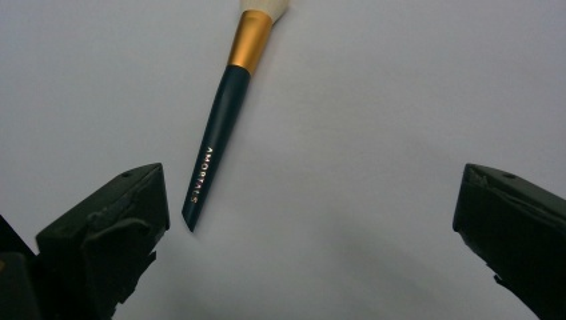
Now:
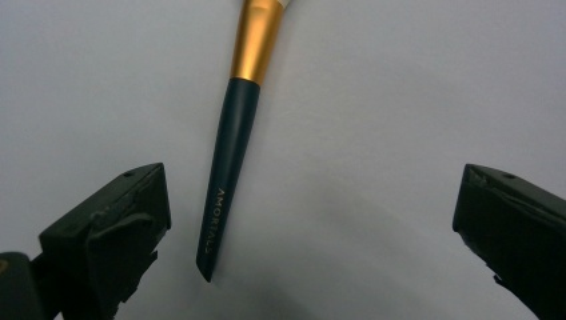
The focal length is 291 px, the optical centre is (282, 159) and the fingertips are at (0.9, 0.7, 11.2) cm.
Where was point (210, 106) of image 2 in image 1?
[210, 93]
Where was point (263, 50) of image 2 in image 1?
[255, 47]
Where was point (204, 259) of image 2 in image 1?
[189, 209]
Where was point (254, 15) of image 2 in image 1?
[248, 23]
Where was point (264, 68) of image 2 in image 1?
[256, 62]
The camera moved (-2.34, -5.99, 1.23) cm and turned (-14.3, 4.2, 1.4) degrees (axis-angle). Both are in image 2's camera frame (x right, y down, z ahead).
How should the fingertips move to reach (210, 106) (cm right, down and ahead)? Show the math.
Match in image 1: (210, 93)
Lens distortion: small
Without the rotation = (210, 93) rotated by (14.3, -4.2, -1.4) degrees = (176, 10)
Shift in y = 10 − 106 = -96 px
Pixels from centre = 10 − 159 = -149 px
Depth = (focal length × move down − pixels from centre × move ahead) / shift = (291 × (-5.99) − (-149) × 1.23) / (-96) = (-1743.09 − (-183.27)) / (-96) = -1559.82 / (-96) = 16.2 cm
Right of the camera = (x − centre x) × depth / focal length = (210 − 282) × 16.2 / 291 = -4.0 cm
Down from the camera = (y − centre y) × depth / focal length = (106 − 159) × 16.2 / 291 = -3.0 cm
Offset = (right, down, depth) − fingertips = (-4.0, -3.0, 16.2) − (0.9, 0.7, 11.2) = (-4.9, -3.7, 5.0) cm
Between the fingers? no
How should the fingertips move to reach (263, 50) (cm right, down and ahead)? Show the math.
Match in image 1: (255, 47)
Lens distortion: small
Without the rotation = (255, 47) rotated by (14.3, -4.2, -1.4) degrees = (224, -48)
Shift in y = -48 − 50 = -98 px
Pixels from centre = -48 − 159 = -207 px
Depth = (focal length × move down − pixels from centre × move ahead) / shift = (291 × (-5.99) − (-207) × 1.23) / (-98) = (-1743.09 − (-254.61)) / (-98) = -1488.48 / (-98) = 15.2 cm
Right of the camera = (x − centre x) × depth / focal length = (263 − 282) × 15.2 / 291 = -1.0 cm
Down from the camera = (y − centre y) × depth / focal length = (50 − 159) × 15.2 / 291 = -5.7 cm
Offset = (right, down, depth) − fingertips = (-1.0, -5.7, 15.2) − (0.9, 0.7, 11.2) = (-1.9, -6.4, 4.0) cm
Between the fingers? no
